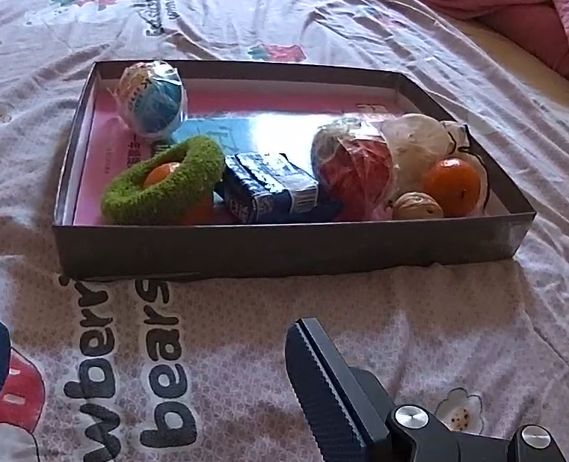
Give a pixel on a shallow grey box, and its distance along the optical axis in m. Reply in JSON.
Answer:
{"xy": [286, 257], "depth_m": 0.241}

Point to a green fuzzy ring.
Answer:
(163, 180)

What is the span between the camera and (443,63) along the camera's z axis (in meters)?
0.584

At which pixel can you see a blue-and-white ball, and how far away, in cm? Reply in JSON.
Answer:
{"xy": [151, 97], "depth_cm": 29.4}

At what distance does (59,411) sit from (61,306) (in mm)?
62

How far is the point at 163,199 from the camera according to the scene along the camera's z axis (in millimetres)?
216

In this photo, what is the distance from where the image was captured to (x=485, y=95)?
20.99 inches

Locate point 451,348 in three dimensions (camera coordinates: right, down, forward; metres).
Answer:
(0.092, 0.062, 0.231)

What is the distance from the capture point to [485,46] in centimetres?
72.4

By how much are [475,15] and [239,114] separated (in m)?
0.722

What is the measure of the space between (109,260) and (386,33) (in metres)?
0.547

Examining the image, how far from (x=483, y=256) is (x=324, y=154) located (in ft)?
0.422

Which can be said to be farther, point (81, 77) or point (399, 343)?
point (81, 77)

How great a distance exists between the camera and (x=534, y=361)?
0.763ft

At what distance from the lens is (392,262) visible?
266mm

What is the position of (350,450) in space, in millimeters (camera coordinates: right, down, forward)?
(15, 41, 81)

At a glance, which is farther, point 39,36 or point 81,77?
point 39,36

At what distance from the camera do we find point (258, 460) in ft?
0.564

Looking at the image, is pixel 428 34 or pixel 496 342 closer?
pixel 496 342

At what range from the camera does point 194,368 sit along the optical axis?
193 millimetres

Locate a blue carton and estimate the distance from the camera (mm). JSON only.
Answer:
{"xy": [272, 194], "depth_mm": 248}

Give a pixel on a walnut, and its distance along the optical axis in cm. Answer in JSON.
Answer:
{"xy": [418, 205], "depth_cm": 26.7}

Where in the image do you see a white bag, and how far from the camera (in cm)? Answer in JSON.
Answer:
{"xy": [418, 137], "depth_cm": 30.7}
